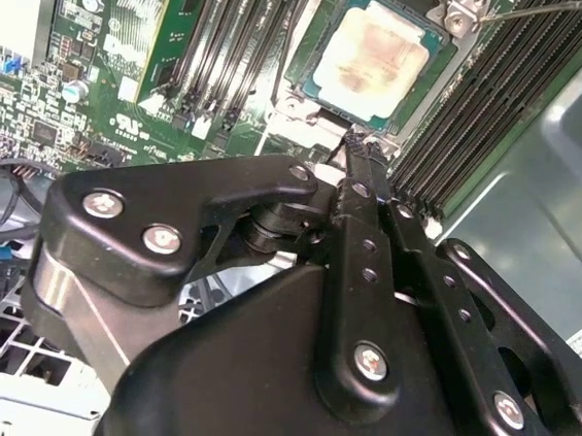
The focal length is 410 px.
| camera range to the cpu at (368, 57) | 18.4 centimeters |
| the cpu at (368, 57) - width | 4.4 centimeters |
